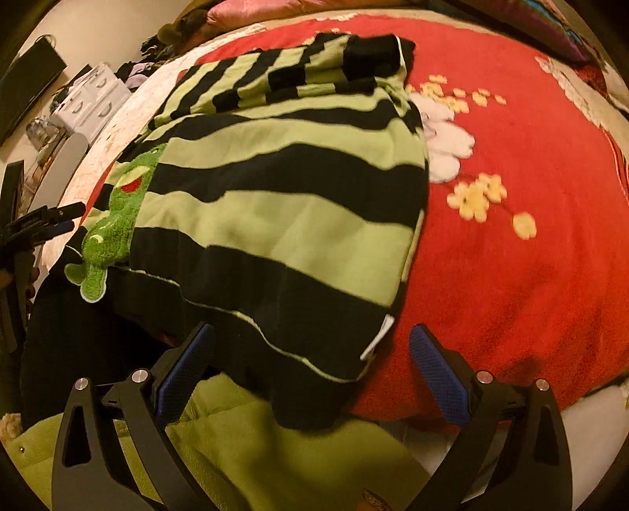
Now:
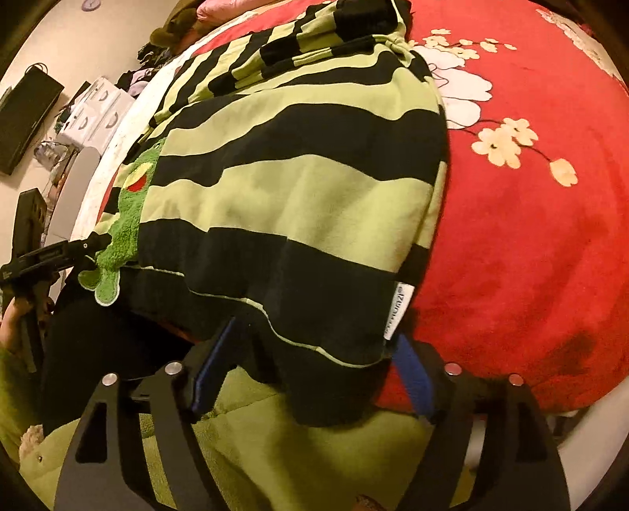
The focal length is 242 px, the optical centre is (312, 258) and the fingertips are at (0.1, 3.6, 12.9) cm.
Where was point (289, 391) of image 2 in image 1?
[272, 398]
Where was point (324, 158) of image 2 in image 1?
[321, 198]
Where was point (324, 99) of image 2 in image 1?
[325, 141]
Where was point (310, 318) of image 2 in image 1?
[303, 336]
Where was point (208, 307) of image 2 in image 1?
[198, 317]
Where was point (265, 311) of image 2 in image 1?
[258, 325]
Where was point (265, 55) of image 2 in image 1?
[273, 81]
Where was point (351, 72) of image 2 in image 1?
[351, 114]
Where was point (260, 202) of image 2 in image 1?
[260, 228]
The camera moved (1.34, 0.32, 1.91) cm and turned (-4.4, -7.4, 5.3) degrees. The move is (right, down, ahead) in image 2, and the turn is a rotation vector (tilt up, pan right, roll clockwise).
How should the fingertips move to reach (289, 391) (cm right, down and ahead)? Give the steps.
Match in image 1: (272, 398)
Lens distortion: large, but it mostly cancels out here
With the camera's turn undone = (272, 398) rotated by (4.4, 7.4, -5.3) degrees = (316, 375)
Disparity in x = 316 - 289 = 27 px
Pixels from centre = 316 - 312 = 4 px
Depth = (focal length * move right - pixels from centre * move ahead) / disparity = (242 * 1.34 - 4 * 1.91) / 27 = (324.28 - 7.64) / 27 = 316.64 / 27 = 11.7 cm
Right of the camera ≈ -1.3 cm
Down from the camera ≈ 7.3 cm
Offset = (right, down, depth) - fingertips = (-1.3, 7.3, 11.7) - (0.1, 3.6, 12.9) = (-1.4, 3.7, -1.2) cm
Between the fingers? no
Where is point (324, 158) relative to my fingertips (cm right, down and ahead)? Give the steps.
Match in image 1: (321, 198)
Lens distortion: small
With the camera's turn undone = (321, 198) rotated by (4.4, 7.4, -5.3) degrees = (346, 175)
Disparity in x = 346 - 324 = 22 px
Pixels from centre = 346 - 312 = 34 px
Depth = (focal length * move right - pixels from centre * move ahead) / disparity = (242 * 1.34 - 34 * 1.91) / 22 = (324.28 - 64.94) / 22 = 259.34 / 22 = 11.8 cm
Right of the camera ≈ 0.6 cm
Down from the camera ≈ -5.2 cm
Offset = (right, down, depth) - fingertips = (0.6, -5.2, 11.8) - (0.1, 3.6, 12.9) = (0.5, -8.8, -1.1) cm
Between the fingers? no
